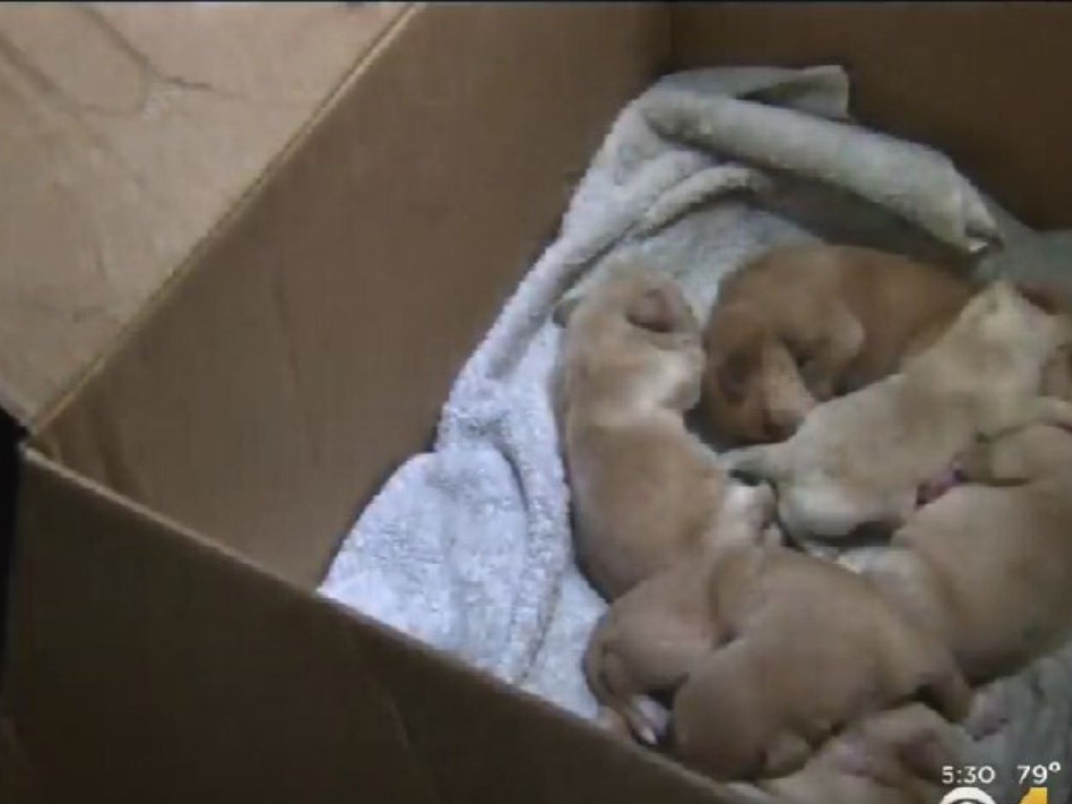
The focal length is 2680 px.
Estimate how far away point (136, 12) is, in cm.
113.5
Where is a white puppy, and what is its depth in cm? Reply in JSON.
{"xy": [915, 419], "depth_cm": 123.7}
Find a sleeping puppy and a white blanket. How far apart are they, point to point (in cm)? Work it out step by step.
Sleeping puppy: pixel (760, 658), depth: about 111.5 cm
White blanket: pixel (705, 225), depth: about 138.7 cm
Difference in the image plane: about 20.4 cm
Depth difference = 138.7 - 111.5 = 27.2 cm
Total distance = sqrt(difference in the image plane^2 + depth difference^2) = sqrt(20.4^2 + 27.2^2) = 34.0 cm
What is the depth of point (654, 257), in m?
1.370
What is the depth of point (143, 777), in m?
1.001
